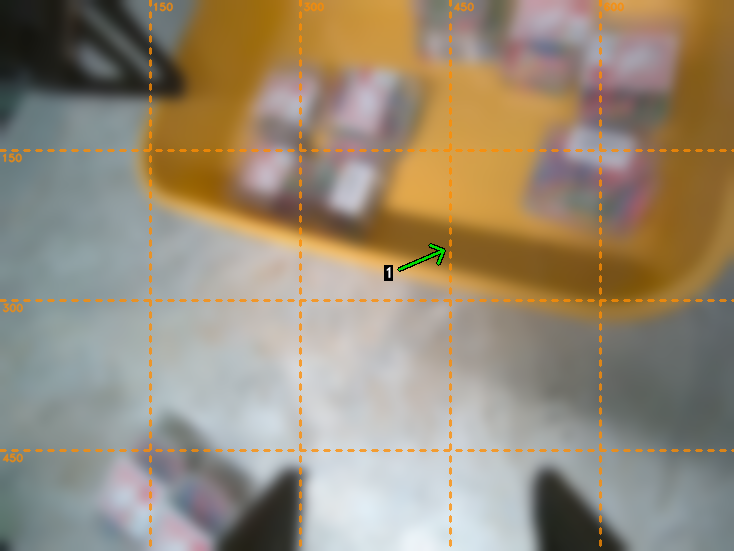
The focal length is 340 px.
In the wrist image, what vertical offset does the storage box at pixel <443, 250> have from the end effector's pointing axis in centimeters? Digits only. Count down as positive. -0.8
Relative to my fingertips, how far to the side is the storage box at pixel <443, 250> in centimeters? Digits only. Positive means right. +2.1
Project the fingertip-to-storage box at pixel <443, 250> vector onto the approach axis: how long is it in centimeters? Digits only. 16.8
